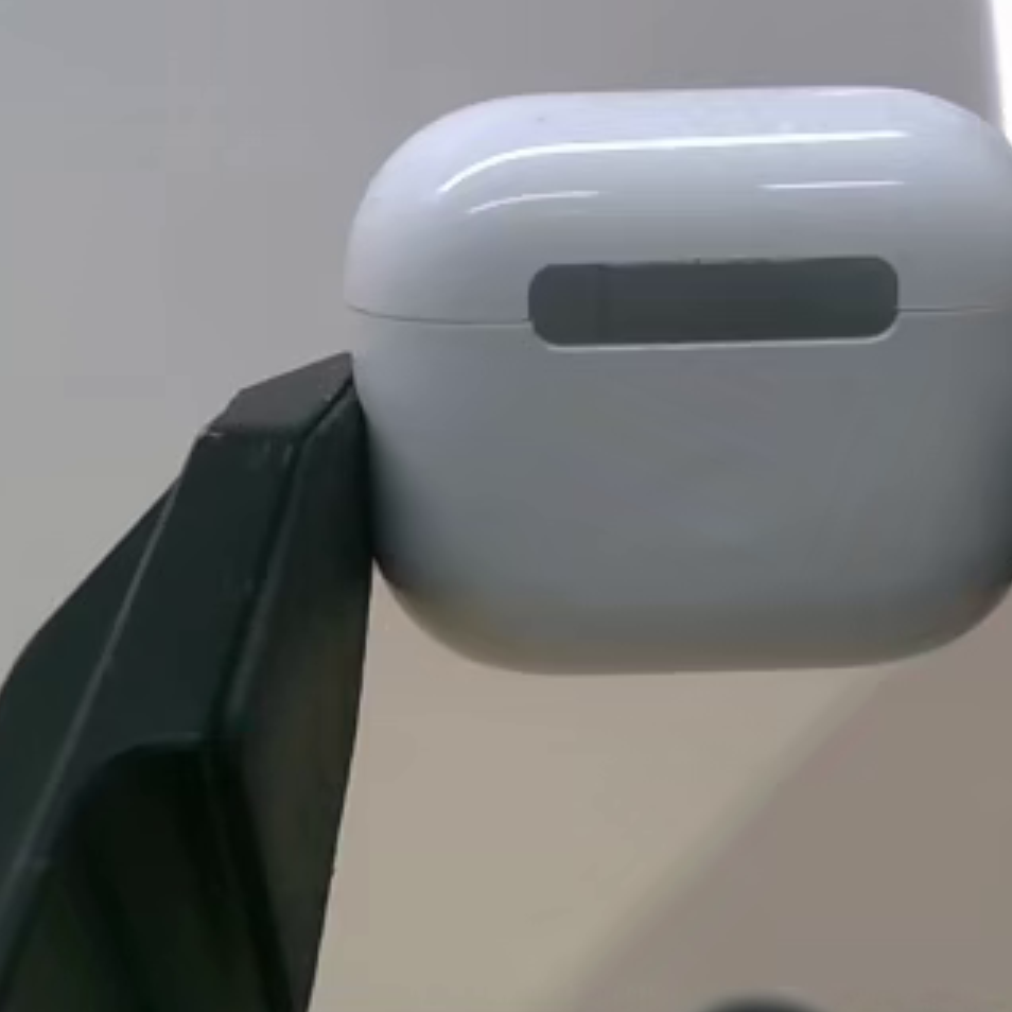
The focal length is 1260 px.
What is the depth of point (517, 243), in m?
0.082
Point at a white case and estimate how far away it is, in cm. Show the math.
Position in the image: (647, 491)
Edge pixels: (698, 94), (708, 667)
Span in the image = sqrt((708 - 698)^2 + (667 - 94)^2) = 573 px
Actual span ≈ 4.1 cm
Distance from the camera = focal length * actual span / span in the image = 1260 * 4.1 / 573 = 9.0 cm
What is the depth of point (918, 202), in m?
0.081
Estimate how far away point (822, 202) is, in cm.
8.1
